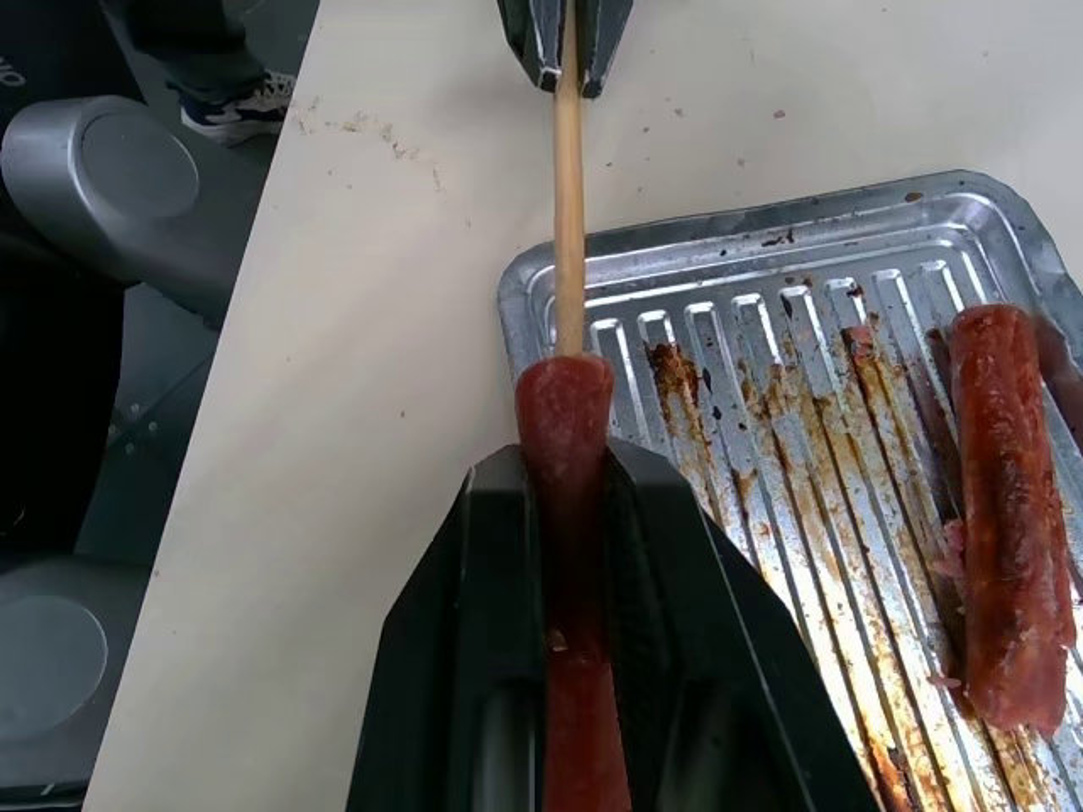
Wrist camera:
Along the camera's viewing axis, the sausage at 1017,599 is 14.1 cm out.
The actual length of the sausage at 1017,599 is close to 9.5 cm.
Looking through the camera, the wooden skewer is about 11.7 cm away.
